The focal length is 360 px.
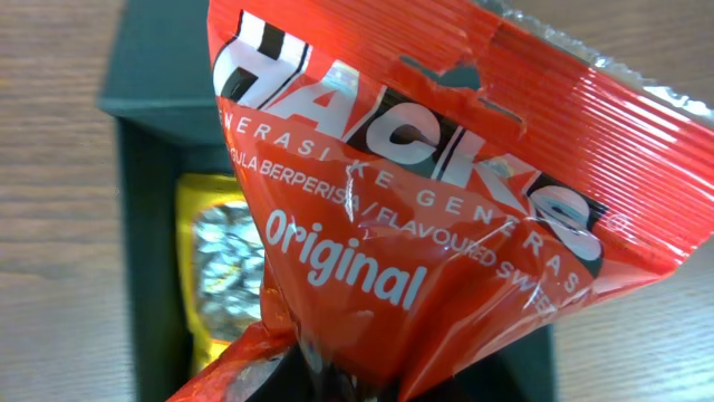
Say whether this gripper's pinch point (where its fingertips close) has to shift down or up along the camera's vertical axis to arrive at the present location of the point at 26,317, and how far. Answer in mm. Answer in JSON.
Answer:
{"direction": "down", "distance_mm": 36}

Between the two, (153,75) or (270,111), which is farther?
(153,75)

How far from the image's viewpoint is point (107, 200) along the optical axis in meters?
0.22

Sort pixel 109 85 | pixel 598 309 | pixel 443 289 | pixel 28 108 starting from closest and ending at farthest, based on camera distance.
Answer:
pixel 443 289 → pixel 109 85 → pixel 28 108 → pixel 598 309

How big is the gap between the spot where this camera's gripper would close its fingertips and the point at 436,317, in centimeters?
3.4

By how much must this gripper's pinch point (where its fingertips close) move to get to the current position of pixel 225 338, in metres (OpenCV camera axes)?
(-0.070, 0.039, 0.096)

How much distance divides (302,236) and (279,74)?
4.1cm

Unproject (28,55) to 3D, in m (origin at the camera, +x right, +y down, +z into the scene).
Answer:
(-0.200, -0.088, 0.216)

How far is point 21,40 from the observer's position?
0.22 meters

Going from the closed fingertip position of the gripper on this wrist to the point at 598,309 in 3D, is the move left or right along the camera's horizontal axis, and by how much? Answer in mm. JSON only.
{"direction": "right", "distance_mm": 179}

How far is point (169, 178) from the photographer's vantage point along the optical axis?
0.20m

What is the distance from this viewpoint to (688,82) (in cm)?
28.1

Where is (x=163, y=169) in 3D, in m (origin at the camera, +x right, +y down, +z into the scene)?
(-0.105, -0.017, 0.192)

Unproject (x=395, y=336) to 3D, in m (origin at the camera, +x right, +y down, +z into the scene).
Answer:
(0.006, 0.025, 0.066)

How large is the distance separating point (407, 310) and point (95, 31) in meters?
0.26

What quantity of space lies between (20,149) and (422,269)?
0.26 m

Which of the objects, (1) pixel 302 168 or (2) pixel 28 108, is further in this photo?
(2) pixel 28 108

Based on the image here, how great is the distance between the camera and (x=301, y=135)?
0.08 m

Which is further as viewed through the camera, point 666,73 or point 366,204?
point 666,73

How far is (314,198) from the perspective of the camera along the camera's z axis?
0.246 ft

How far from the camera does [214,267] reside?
0.20m

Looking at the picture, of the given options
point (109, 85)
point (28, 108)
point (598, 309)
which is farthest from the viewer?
point (598, 309)

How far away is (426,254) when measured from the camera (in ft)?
0.23

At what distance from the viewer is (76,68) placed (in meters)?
0.22

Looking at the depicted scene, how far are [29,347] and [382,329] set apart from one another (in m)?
0.26

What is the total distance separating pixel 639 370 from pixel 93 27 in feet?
1.47

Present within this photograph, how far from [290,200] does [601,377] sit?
303 mm
